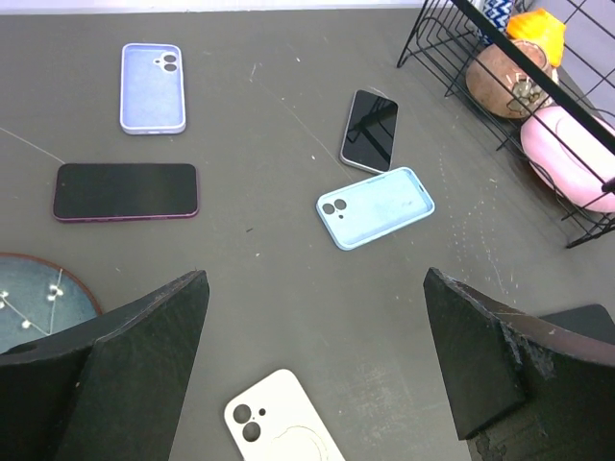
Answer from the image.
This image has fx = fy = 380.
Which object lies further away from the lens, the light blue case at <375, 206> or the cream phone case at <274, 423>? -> The light blue case
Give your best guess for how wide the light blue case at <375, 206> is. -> ~7.8 cm
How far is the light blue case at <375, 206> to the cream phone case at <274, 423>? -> ~27.7 cm
